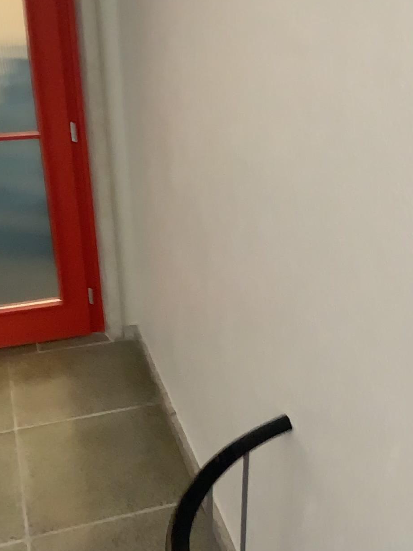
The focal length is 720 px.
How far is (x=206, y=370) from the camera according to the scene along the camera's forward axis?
8.13 feet

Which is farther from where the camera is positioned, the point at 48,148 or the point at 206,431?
the point at 48,148

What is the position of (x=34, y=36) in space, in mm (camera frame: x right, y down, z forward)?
(-739, -1026, 3224)

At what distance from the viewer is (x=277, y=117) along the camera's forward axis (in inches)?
63.1

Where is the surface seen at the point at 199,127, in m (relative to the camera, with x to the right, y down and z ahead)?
(-0.02, -0.45, 2.23)

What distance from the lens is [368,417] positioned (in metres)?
1.34

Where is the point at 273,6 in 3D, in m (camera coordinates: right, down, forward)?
(0.14, -0.56, 1.55)

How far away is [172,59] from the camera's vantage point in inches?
96.3

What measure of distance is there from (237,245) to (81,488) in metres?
1.40

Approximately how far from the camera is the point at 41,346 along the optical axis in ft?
12.5

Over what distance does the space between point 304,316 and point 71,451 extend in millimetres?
1806

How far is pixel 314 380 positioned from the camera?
157cm

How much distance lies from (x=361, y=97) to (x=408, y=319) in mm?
383

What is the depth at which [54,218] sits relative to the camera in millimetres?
3603

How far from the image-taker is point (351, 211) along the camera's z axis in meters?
1.32

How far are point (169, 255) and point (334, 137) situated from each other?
1.58 meters

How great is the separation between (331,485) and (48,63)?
2.42 m

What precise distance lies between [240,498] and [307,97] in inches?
45.7

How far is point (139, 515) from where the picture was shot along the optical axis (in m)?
2.71
